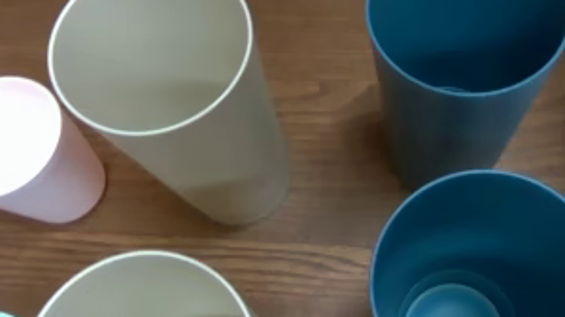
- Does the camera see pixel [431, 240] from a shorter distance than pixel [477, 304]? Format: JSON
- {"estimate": true}
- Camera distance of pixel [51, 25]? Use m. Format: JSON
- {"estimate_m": 0.515}
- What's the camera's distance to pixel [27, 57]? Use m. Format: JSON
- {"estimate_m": 0.507}
